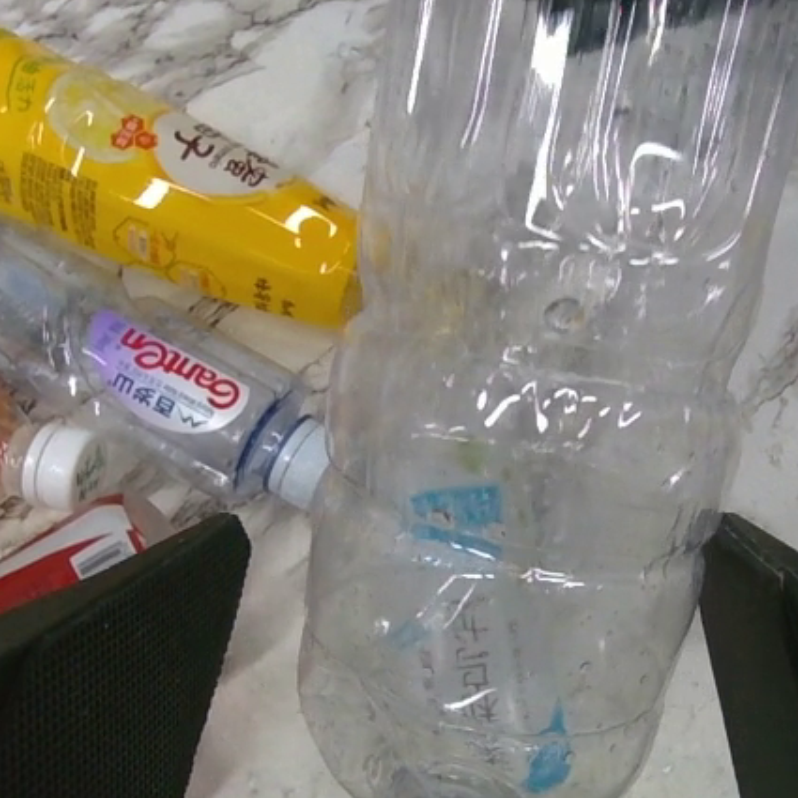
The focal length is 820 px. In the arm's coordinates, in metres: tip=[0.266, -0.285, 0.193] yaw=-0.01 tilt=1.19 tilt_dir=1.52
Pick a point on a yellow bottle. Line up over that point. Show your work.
Yellow bottle: pixel (38, 136)
Going straight down, the gripper lands at: (467, 530)
Error right in the image ~ -0.151 m
Error up in the image ~ 0.166 m
Image right, in the arm's axes = (cos(yaw), sin(yaw)) = (cos(-0.01), sin(-0.01)) = (1.000, -0.010)
Image up, in the arm's axes = (-sin(yaw), cos(yaw)) = (0.010, 1.000)
Move = error right * image right + error up * image up = -0.151 * (1.000, -0.010) + 0.166 * (0.010, 1.000) = (-0.149, 0.168) m
Goal = tip + move = (0.266, -0.285) + (-0.149, 0.168) = (0.117, -0.117) m
Length of the move = sqrt((-0.149)**2 + 0.168**2) = 0.225 m
Already lined up (within 0.02 m)? 0.225 >= 0.02, so no
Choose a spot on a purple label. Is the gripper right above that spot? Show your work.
Purple label: pixel (169, 389)
Going straight down, the gripper lands at: (467, 530)
Error right in the image ~ -0.097 m
Error up in the image ~ 0.073 m
Image right, in the arm's axes = (cos(yaw), sin(yaw)) = (cos(-0.01), sin(-0.01)) = (1.000, -0.010)
Image up, in the arm's axes = (-sin(yaw), cos(yaw)) = (0.010, 1.000)
Move = error right * image right + error up * image up = -0.097 * (1.000, -0.010) + 0.073 * (0.010, 1.000) = (-0.096, 0.074) m
Goal = tip + move = (0.266, -0.285) + (-0.096, 0.074) = (0.170, -0.211) m
Length of the move = sqrt((-0.096)**2 + 0.074**2) = 0.121 m
Lined up (within 0.02 m)? 0.121 >= 0.02, so no
